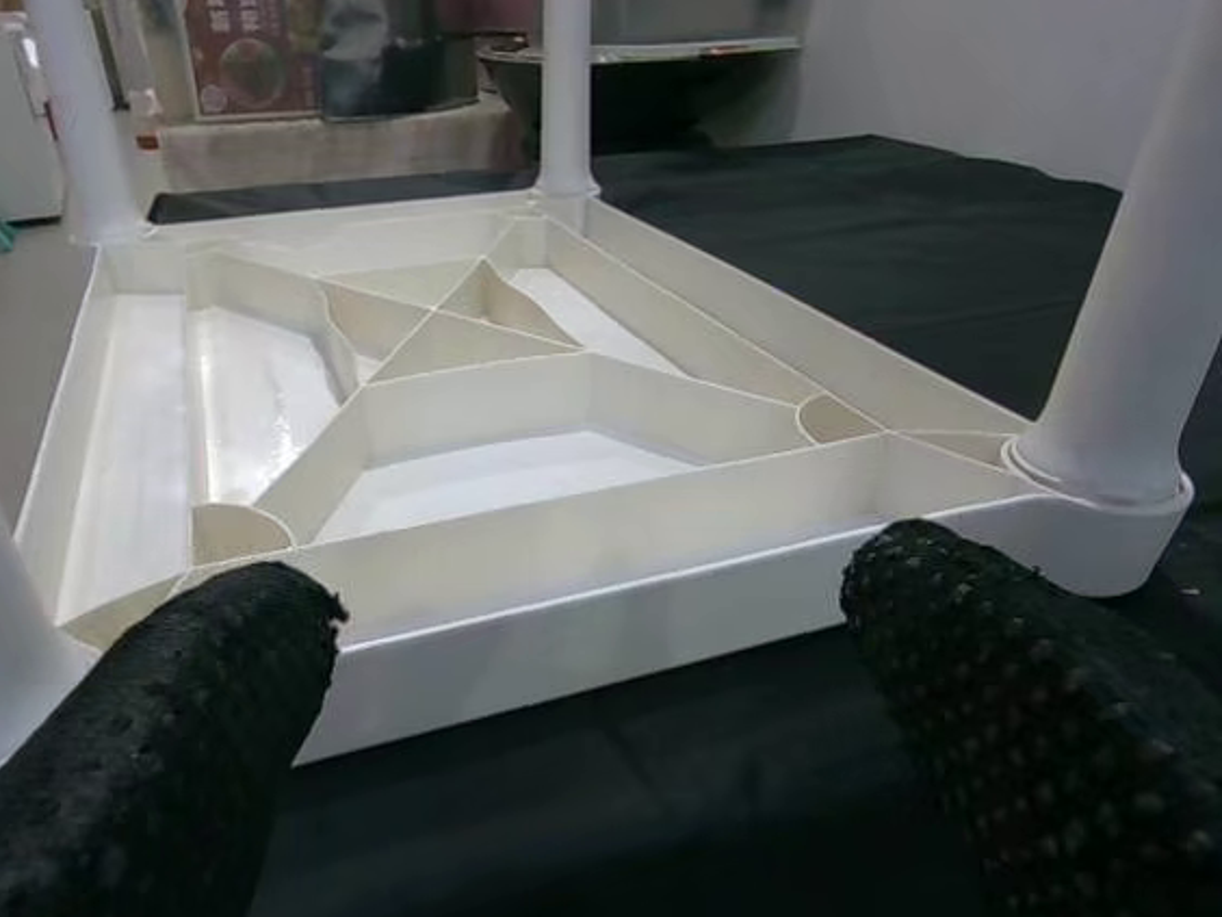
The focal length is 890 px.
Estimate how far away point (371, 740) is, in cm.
23.4
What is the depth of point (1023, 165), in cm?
91.6
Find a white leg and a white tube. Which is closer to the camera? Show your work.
White leg: at (102, 207), depth ≈ 58.8 cm
White tube: at (1103, 441), depth ≈ 27.7 cm
Comparison: 27.7 < 58.8
Closer to the camera: white tube
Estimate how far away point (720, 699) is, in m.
0.249
